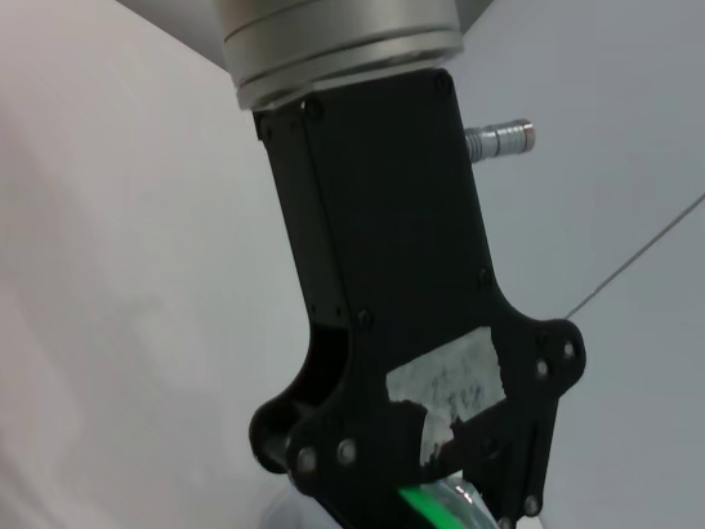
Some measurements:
1. Less than 41 centimetres from the camera: is that where the green strip at pixel (432, 507) is?
yes
2. Quick check: how far is the point at (231, 423) from the point at (592, 214)? (Unit: centimetres) Just the number.
33.5
3. What depth does the camera see the point at (52, 14) at? (Unit: centimetres) Just the number.
47.7
4. Can you tell how far the point at (592, 214) is from the camera? (Unit: centimetres) Just the number.
56.1
5. How far does the camera sit from the point at (670, 299)? (Unit: centimetres) Just the number.
48.4
6. Distance of the point at (231, 423) from the lens? (Unit: centimetres) Just the number.
33.4
